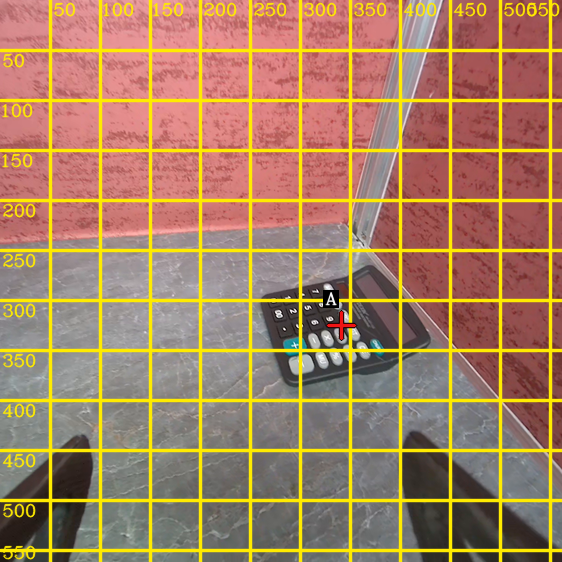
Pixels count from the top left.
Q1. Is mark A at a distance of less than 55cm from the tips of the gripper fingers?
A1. yes

